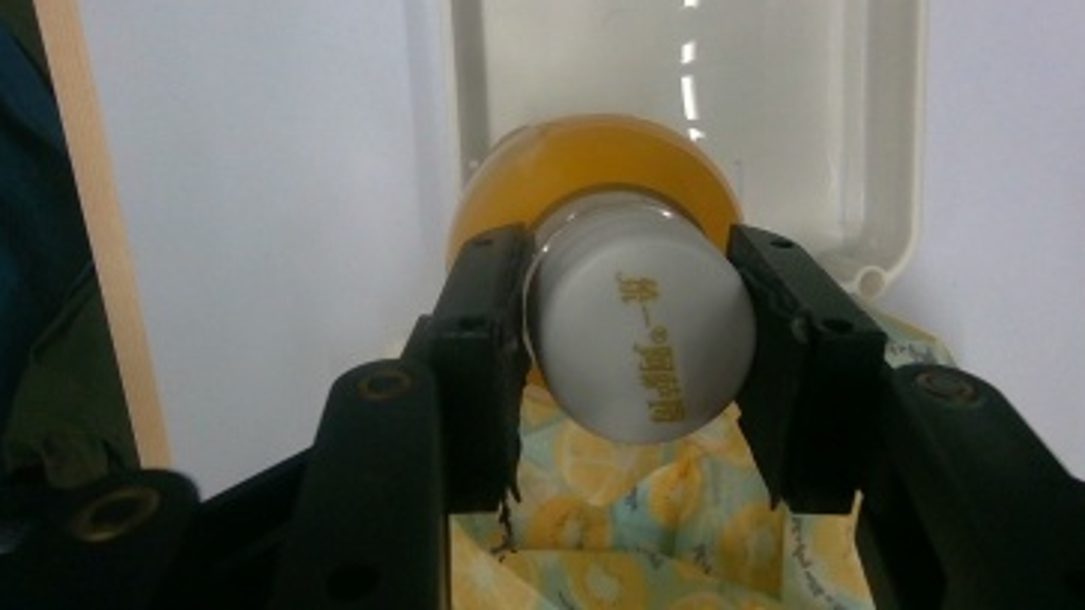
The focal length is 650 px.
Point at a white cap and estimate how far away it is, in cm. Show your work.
Location: (638, 303)
Edge pixels: (642, 204), (642, 441)
Size in pixels = 441 - 204 = 237 px
Real size ~ 3.3 cm
Depth = focal length * real size / size in pixels = 650 * 3.3 / 237 = 9.1 cm
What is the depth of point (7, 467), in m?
0.375
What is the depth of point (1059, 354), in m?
0.357
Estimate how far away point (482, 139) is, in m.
0.293
